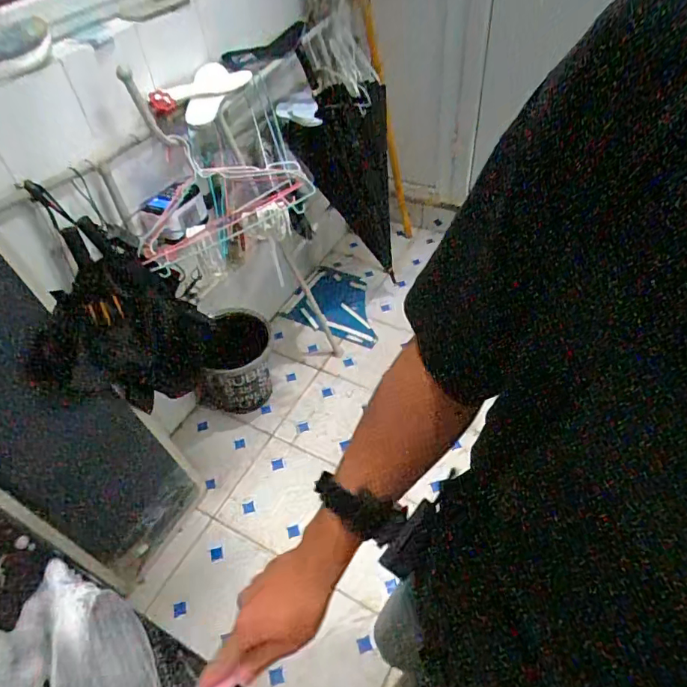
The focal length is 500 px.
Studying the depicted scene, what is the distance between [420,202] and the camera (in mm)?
2009

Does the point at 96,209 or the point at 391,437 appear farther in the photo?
the point at 96,209

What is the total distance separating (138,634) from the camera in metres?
0.514

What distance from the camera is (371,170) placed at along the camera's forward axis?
169.3 centimetres

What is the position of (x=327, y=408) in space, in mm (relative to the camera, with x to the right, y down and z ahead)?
(-52, 209, 1621)

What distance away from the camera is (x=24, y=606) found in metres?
0.538

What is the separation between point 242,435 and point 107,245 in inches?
27.66

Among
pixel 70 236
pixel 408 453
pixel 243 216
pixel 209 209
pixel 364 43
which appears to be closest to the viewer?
pixel 408 453

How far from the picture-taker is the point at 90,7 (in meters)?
0.913

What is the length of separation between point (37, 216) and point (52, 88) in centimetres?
27.7

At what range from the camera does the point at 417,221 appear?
81.03 inches

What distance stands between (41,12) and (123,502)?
1.020 m

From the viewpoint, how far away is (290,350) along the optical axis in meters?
1.757

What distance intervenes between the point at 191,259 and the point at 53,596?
80.8 centimetres

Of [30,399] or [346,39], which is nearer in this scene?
[30,399]

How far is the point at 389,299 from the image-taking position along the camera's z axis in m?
1.876

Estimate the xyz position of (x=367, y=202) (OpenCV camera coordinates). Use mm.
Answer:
(84, -504, 1791)

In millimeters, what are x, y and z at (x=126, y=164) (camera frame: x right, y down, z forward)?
(-465, -385, 1076)

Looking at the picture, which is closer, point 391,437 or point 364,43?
point 391,437

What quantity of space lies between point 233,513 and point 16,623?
34.76 inches

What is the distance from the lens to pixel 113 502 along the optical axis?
1213 mm

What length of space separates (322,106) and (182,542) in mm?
1214

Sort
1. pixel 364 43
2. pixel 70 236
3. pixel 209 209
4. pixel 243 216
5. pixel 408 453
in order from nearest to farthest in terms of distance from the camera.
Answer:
pixel 408 453 < pixel 70 236 < pixel 243 216 < pixel 209 209 < pixel 364 43
